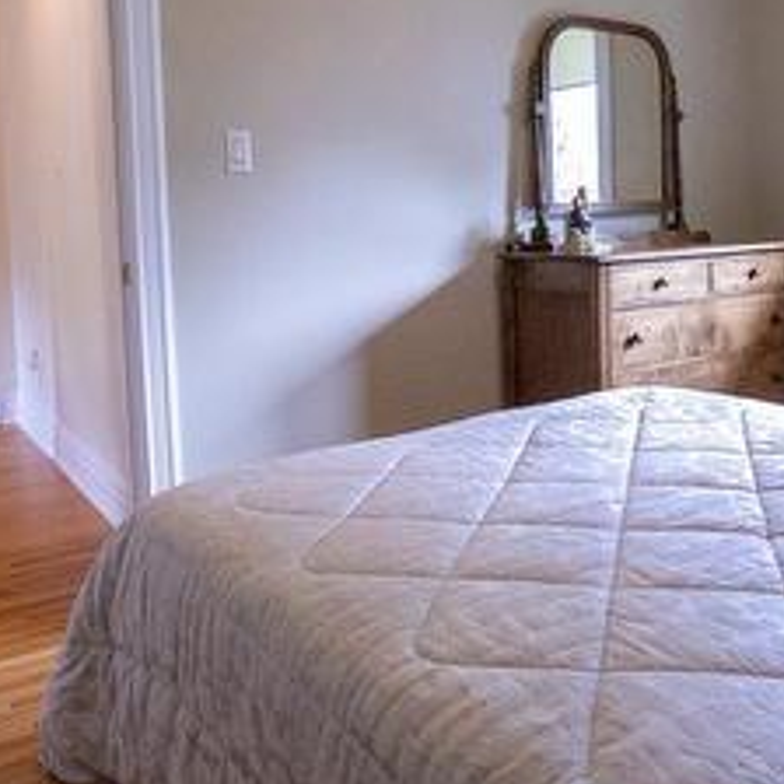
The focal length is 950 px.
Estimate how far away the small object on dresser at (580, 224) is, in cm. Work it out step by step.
Endpoints: (580, 186), (580, 254)
Actual size ≈ 22.1 cm
Size in the image = 254 − 186 = 68 px
Depth = focal length × actual size ÷ size in the image = 950 × 22.1 ÷ 68 = 308.8 cm
